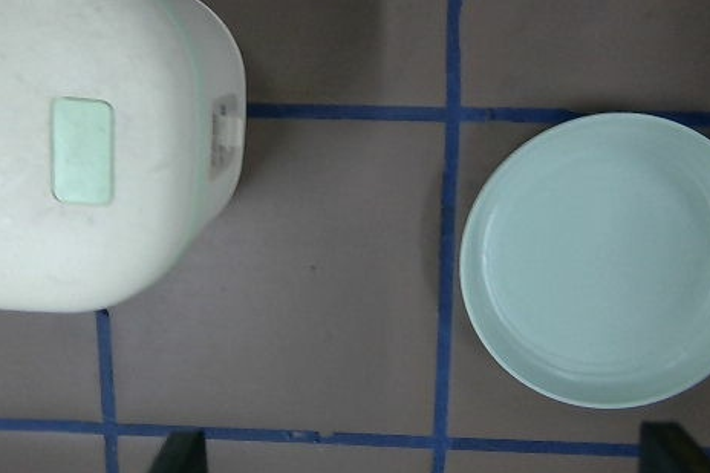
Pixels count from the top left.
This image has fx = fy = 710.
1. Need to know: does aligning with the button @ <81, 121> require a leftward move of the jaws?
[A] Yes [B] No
A
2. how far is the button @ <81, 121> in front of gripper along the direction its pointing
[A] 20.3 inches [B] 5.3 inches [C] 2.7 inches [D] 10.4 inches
B
